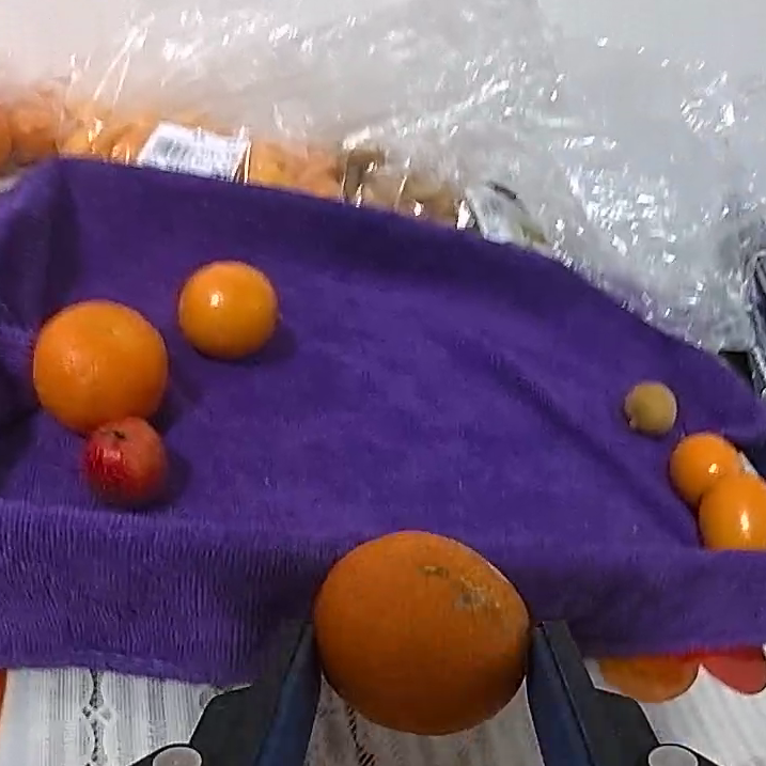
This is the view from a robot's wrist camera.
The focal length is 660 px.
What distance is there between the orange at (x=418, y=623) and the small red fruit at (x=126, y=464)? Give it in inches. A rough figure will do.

4 inches

